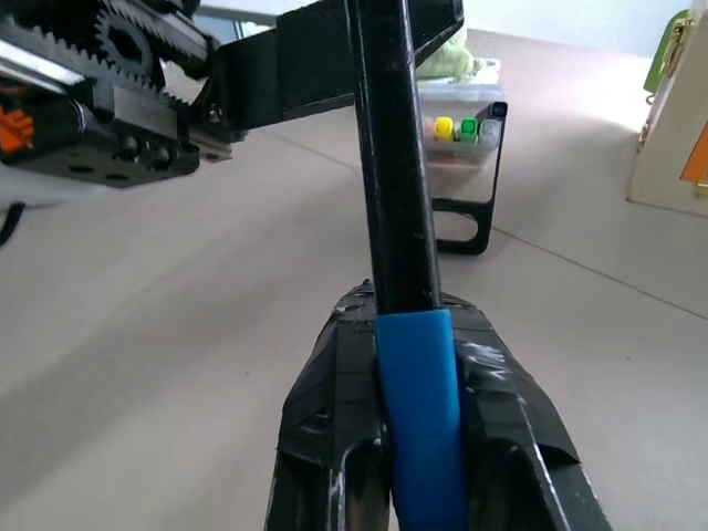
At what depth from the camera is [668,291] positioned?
26.0 centimetres

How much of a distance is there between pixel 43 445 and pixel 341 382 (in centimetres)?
23.6

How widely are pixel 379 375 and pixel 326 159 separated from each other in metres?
0.35

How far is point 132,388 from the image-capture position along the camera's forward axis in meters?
0.24

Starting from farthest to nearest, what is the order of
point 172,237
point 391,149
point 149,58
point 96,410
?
point 172,237 > point 96,410 > point 149,58 > point 391,149

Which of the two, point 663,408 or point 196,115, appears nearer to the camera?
point 196,115

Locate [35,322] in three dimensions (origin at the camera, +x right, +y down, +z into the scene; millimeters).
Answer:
(-206, 37, 284)

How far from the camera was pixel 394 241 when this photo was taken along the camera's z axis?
0.208 feet

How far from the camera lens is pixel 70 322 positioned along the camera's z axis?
0.28m

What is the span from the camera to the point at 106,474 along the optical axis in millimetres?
210

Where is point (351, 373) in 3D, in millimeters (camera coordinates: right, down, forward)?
(0, 16, 64)

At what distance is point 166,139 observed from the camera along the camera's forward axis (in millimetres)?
115

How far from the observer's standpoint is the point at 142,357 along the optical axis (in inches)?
10.11

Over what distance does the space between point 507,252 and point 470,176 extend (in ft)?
0.26

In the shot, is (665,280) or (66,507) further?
(665,280)

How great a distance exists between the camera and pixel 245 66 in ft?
0.43

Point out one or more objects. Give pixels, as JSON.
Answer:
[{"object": "pen holder", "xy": [465, 165]}]

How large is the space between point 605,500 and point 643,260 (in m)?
0.16
